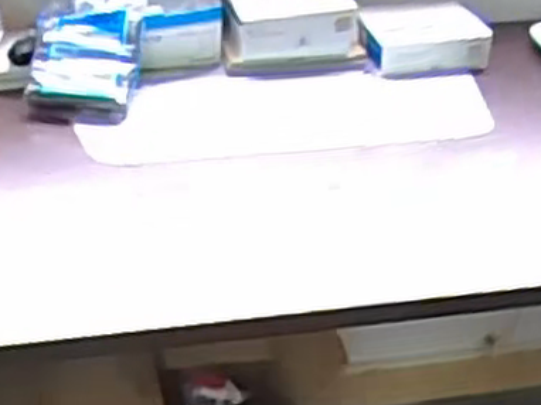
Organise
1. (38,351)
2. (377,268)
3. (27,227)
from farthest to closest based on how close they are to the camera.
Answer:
(377,268) → (27,227) → (38,351)

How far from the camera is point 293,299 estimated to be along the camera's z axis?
46.64 inches

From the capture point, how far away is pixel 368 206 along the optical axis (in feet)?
3.803

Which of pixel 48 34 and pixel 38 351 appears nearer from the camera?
pixel 38 351

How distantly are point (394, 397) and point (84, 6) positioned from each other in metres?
0.916

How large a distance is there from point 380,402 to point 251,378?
0.443 m

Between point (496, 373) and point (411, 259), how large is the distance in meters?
0.697

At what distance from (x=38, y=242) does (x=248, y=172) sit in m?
0.237

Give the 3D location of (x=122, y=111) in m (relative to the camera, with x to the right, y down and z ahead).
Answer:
(-0.171, -0.106, 1.177)

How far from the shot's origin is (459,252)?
1.208 metres

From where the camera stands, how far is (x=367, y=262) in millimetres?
1192

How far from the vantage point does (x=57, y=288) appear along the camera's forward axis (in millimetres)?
1072

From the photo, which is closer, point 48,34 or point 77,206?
point 77,206

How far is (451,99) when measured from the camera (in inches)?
49.13

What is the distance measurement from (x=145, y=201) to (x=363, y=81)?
34.5 cm

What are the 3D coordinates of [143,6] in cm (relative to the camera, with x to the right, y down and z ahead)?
(-15.1, -23.4, 121.0)

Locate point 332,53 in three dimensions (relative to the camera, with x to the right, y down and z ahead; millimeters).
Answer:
(78, -189, 1291)

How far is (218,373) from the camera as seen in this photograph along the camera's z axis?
1.366 meters

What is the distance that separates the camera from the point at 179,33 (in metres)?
1.227

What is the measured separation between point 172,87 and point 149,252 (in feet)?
0.727

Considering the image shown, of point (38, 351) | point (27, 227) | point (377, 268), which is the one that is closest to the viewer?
point (38, 351)

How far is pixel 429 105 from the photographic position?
4.056 ft

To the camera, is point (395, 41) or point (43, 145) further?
point (395, 41)
